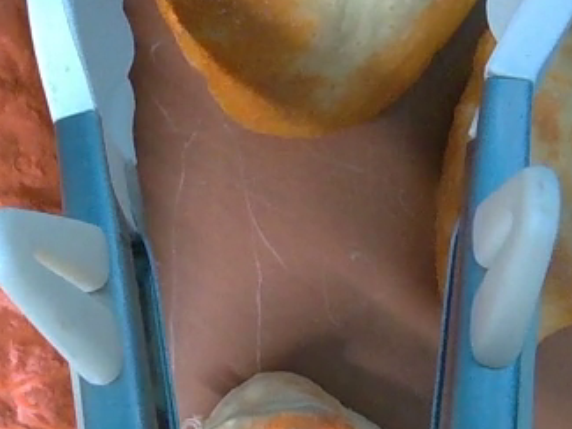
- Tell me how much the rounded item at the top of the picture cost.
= Can't tell from a photo
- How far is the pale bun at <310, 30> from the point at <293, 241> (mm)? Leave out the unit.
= 59
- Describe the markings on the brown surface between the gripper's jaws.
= Thin, pale scratch-like lines
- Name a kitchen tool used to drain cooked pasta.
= A colander
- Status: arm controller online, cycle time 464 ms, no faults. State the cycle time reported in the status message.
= The reported cycle time is 464 ms.
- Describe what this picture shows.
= Two blue and white gripper jaws reach over a scratched brown surface with rounded, orange-and-cream bread-like items around them and a rough red thing along the left edge.
